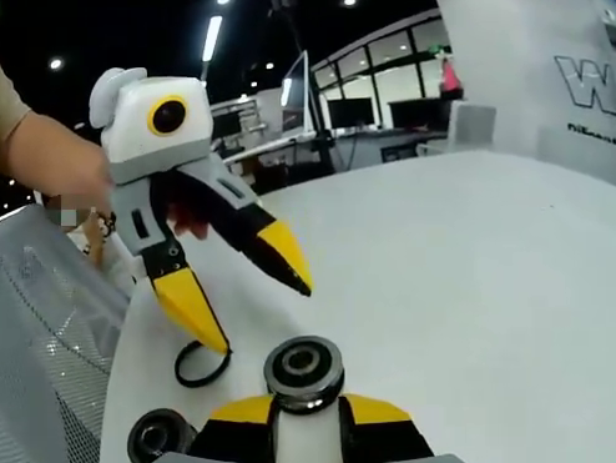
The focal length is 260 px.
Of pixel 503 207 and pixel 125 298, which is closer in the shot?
pixel 125 298

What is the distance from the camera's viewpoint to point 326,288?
214mm

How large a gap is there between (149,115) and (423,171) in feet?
1.912

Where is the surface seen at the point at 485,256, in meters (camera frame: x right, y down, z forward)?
(0.170, 0.018, 0.210)

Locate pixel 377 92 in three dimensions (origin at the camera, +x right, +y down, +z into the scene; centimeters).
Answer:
(93.8, -195.0, 322.2)

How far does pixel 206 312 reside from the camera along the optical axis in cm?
11.7

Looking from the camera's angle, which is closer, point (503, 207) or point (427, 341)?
point (427, 341)

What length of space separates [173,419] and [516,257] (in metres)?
0.298

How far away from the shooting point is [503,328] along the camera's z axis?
0.129 m

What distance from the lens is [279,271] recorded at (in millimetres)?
162

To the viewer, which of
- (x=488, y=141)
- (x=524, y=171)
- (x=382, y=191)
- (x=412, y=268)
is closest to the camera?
(x=412, y=268)

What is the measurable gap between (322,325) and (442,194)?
0.338 meters

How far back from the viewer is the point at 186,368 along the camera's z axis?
0.151 metres

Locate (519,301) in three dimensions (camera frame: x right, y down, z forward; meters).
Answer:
(0.159, 0.046, 0.146)

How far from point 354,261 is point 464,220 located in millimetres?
166

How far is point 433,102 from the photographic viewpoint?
2223 mm

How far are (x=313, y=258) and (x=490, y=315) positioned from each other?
17.5 centimetres

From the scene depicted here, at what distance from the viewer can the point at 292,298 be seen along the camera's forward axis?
21.0 cm

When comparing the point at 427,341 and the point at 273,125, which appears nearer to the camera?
the point at 427,341

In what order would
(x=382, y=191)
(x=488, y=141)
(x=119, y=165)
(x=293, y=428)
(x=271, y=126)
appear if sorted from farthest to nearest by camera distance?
(x=271, y=126)
(x=488, y=141)
(x=382, y=191)
(x=119, y=165)
(x=293, y=428)

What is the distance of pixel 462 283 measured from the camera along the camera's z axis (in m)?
0.182

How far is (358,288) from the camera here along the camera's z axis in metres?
0.206

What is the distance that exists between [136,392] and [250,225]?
146 millimetres
